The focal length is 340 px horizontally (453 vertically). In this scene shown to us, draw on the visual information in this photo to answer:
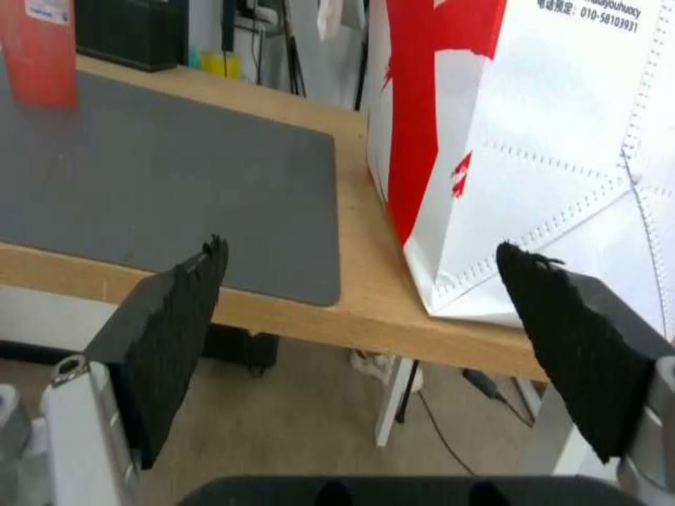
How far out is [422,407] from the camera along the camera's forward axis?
1.312m

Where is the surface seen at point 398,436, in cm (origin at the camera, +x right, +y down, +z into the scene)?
(21.5, 48.5, 119.2)

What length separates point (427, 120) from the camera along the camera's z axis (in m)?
0.231

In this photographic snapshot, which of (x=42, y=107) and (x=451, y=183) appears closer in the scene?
(x=451, y=183)

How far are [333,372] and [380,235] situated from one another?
3.488 ft

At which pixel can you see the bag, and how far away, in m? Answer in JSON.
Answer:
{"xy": [535, 127], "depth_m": 0.202}

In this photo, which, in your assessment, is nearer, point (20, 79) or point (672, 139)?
point (672, 139)

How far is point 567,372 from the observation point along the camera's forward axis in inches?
3.70

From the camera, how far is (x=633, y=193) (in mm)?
211

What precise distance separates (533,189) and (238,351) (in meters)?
1.202

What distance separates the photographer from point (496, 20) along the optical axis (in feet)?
0.620

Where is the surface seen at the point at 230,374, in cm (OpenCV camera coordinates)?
(-37.7, 32.4, 120.4)

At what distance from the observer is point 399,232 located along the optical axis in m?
0.268

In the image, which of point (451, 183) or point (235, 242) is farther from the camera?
point (235, 242)

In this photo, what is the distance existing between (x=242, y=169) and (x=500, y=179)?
26.7 cm

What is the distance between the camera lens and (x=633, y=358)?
7.4 cm

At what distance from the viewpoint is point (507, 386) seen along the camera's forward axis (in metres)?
1.524

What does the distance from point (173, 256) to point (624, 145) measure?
0.960 feet
